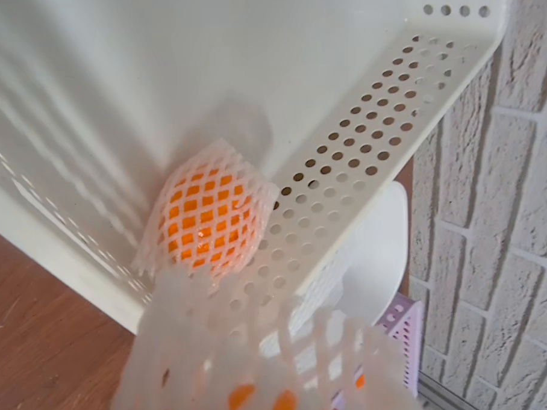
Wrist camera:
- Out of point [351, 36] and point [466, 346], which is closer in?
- Point [351, 36]
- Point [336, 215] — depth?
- Around 281 mm
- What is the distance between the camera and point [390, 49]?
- Around 370 mm
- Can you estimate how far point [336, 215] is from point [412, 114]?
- Around 101 mm
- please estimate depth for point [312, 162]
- Around 319 mm
